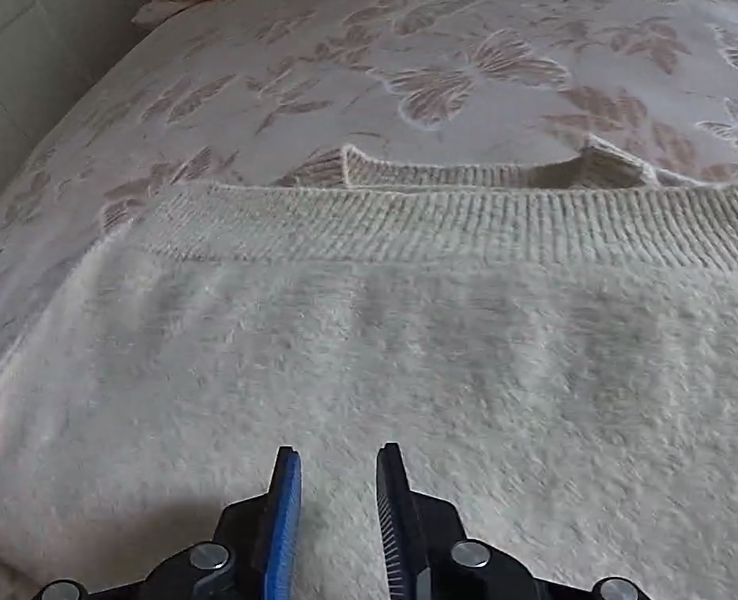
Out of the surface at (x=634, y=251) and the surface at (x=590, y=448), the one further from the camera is the surface at (x=634, y=251).
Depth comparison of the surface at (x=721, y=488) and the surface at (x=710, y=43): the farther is the surface at (x=710, y=43).
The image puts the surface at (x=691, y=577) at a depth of 10.5 cm.
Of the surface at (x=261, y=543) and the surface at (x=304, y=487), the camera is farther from the surface at (x=304, y=487).
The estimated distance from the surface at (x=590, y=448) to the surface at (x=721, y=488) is 4.9 cm.
